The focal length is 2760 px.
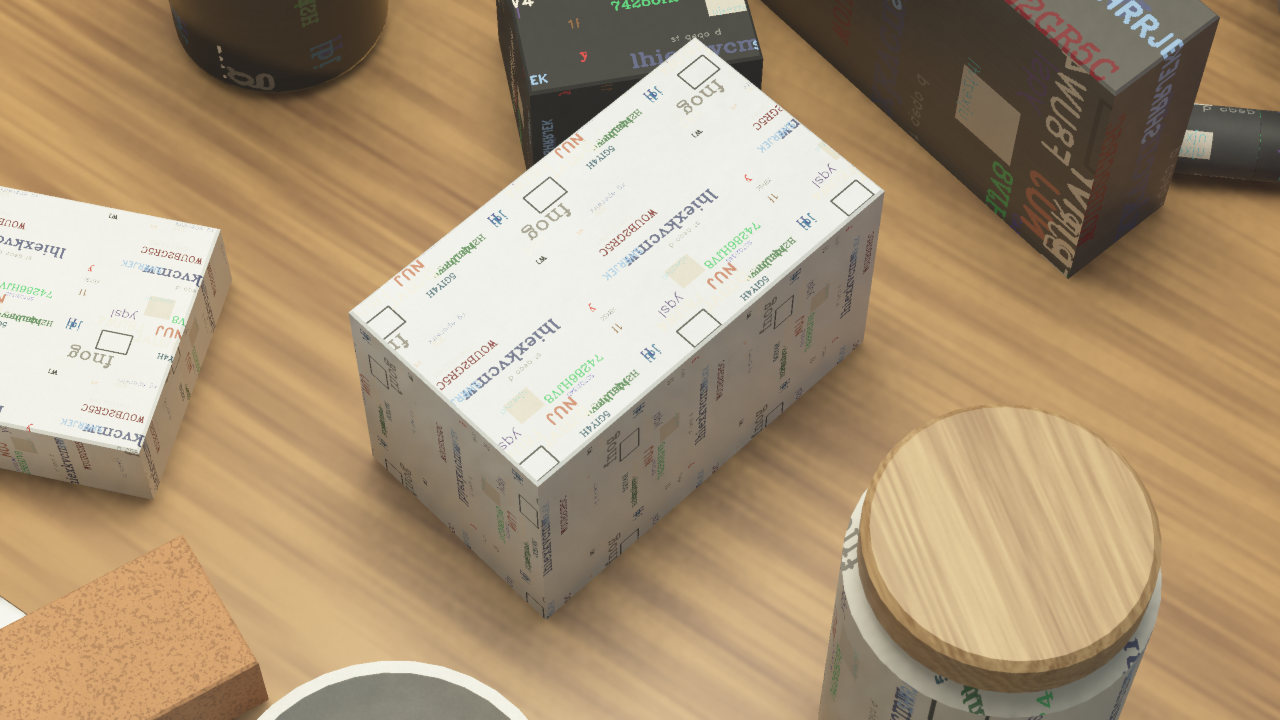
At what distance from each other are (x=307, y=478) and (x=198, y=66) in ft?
0.48

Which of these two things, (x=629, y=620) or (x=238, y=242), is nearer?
(x=629, y=620)

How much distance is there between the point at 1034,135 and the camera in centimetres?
77.1

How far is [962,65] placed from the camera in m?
0.78

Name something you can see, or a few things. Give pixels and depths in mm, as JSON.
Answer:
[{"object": "battery", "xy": [1231, 143], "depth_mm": 807}]

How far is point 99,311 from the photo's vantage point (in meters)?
0.77

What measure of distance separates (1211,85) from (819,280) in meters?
0.18

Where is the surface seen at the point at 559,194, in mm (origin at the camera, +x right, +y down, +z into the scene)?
(-21, -43, 725)

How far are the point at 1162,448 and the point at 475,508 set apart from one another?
0.20 metres

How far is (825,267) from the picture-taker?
731 millimetres

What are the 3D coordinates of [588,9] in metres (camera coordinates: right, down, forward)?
(-0.014, -0.099, 0.777)

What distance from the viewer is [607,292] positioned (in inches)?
27.93

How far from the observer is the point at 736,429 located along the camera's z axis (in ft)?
2.50

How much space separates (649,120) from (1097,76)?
0.12 metres

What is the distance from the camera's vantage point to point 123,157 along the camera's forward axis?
0.83m

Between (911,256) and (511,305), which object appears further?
(911,256)

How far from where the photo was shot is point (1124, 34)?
2.412 ft

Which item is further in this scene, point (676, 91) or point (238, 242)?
point (238, 242)
